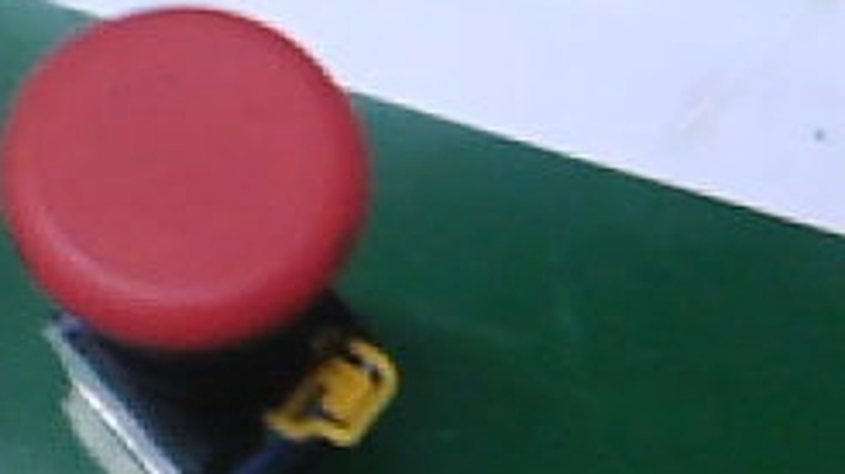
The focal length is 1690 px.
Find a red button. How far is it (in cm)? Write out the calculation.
Position in the image: (183, 187)
Opposite edges: (182, 8), (182, 348)
Span in pixels = 348 − 8 = 340 px
Physical span ≈ 3.4 cm
Depth = focal length × physical span ÷ span in pixels = 1690 × 3.4 ÷ 340 = 16.9 cm
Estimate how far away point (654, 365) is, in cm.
24.5
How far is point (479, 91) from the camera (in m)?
0.34
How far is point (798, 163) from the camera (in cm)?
33.2
